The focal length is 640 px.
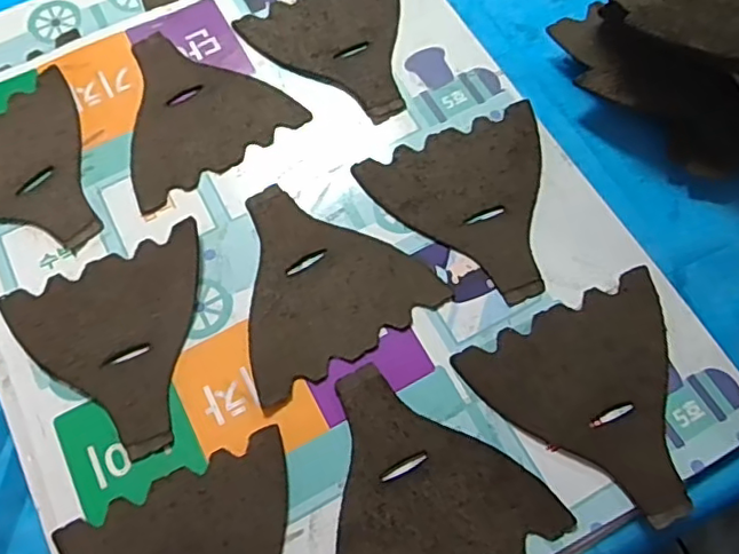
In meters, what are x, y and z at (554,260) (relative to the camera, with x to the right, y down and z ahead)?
(0.119, -0.011, 0.414)

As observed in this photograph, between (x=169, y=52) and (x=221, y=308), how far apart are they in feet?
0.69

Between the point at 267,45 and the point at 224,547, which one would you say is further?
the point at 267,45

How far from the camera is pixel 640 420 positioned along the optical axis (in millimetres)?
372

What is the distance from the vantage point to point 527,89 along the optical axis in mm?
469

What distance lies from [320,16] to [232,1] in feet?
0.23

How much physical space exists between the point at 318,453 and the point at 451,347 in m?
0.10

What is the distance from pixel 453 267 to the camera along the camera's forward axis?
0.41 meters

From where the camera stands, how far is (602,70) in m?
0.45

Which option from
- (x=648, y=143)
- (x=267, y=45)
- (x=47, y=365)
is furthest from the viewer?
(x=267, y=45)

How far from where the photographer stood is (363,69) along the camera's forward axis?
469 mm

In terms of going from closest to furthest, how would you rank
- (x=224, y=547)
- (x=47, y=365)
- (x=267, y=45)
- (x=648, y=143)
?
(x=224, y=547)
(x=47, y=365)
(x=648, y=143)
(x=267, y=45)

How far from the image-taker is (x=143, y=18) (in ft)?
1.64

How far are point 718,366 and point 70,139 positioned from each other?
455 mm

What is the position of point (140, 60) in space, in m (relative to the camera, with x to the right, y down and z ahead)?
(-0.171, -0.162, 0.481)

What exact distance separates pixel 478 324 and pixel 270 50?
257mm

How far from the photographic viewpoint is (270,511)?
1.171 feet

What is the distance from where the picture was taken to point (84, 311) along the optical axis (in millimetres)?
407

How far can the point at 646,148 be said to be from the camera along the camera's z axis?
0.44 meters

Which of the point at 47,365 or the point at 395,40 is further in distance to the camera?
the point at 395,40

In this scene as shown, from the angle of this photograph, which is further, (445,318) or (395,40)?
(395,40)

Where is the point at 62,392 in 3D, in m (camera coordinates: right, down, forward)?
(-0.186, 0.070, 0.391)

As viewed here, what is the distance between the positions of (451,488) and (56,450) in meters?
0.23
